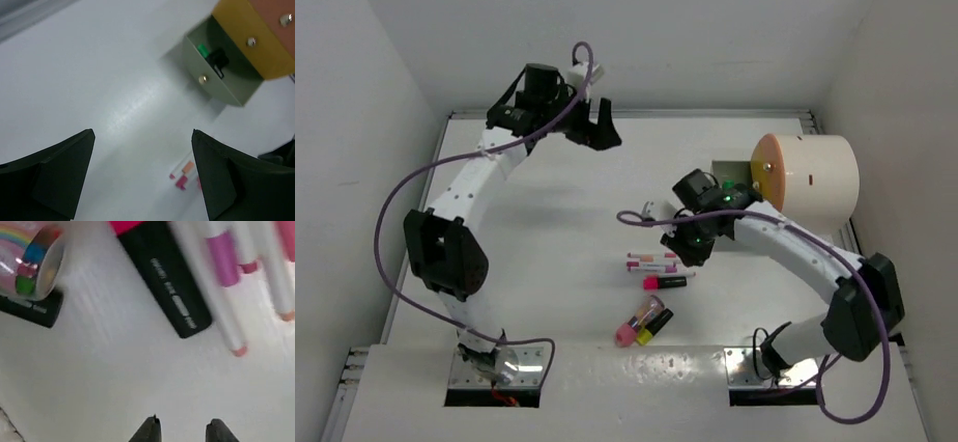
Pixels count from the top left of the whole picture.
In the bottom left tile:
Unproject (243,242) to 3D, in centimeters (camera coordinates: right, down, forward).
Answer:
(5.3, -4.9, 22.6)

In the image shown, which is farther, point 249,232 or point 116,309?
point 116,309

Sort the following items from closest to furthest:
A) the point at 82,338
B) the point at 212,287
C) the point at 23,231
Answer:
the point at 23,231 → the point at 212,287 → the point at 82,338

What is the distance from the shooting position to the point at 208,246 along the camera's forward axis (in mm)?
232

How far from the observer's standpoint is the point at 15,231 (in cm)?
20.7

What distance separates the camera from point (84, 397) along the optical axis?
288mm

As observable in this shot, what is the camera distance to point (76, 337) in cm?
27.0

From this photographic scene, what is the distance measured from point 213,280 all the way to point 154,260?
3.7 cm

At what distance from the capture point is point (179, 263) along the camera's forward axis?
0.765 feet

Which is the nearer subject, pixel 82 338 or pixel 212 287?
pixel 212 287

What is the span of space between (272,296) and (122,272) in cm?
9.1

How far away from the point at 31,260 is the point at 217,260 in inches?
3.88

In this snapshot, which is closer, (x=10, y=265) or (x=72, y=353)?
(x=10, y=265)

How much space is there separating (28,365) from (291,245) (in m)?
0.184

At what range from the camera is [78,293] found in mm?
258

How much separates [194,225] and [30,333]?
12.5cm

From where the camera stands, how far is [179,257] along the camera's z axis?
0.763ft

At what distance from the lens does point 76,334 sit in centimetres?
26.9

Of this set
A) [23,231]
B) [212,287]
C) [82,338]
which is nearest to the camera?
[23,231]

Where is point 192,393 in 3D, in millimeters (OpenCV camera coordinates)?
(31, 43, 275)

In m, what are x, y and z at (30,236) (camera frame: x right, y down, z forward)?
(-0.056, -0.046, 0.209)

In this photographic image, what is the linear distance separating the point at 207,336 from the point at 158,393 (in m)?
0.054

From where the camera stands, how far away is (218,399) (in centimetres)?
27.4
